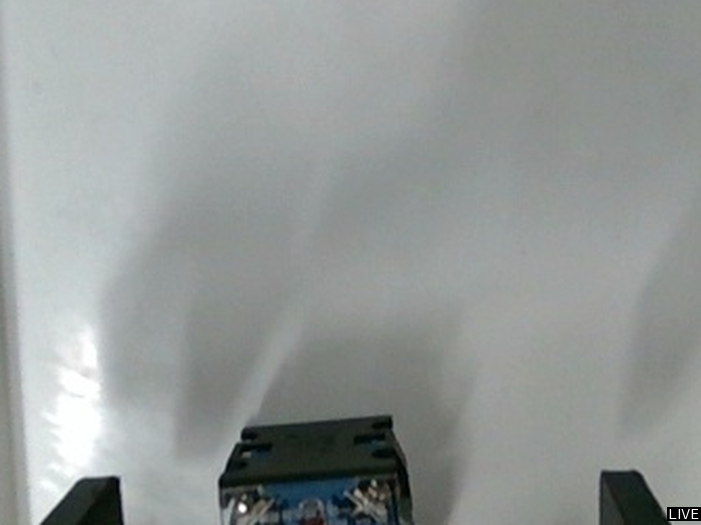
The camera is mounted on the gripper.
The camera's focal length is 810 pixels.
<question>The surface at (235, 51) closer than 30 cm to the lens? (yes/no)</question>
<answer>yes</answer>
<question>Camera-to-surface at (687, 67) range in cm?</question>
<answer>16.3 cm or so.</answer>
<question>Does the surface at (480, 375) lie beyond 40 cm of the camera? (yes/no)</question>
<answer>no</answer>
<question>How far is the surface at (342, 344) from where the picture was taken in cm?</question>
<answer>Maybe 17.9 cm.</answer>
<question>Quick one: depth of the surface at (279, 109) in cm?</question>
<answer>The surface at (279, 109) sits about 16.7 cm away.</answer>
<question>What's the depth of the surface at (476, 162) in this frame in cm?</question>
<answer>That's 16.9 cm.</answer>
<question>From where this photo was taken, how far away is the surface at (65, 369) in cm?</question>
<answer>Its depth is about 18.1 cm.</answer>
